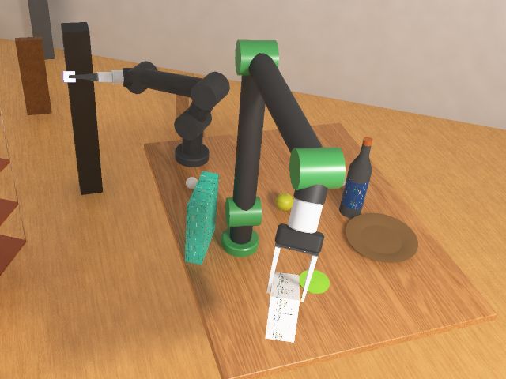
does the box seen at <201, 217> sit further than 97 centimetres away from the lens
yes

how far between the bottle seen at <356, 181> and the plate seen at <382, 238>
21 centimetres

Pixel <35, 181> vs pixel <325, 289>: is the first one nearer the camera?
no

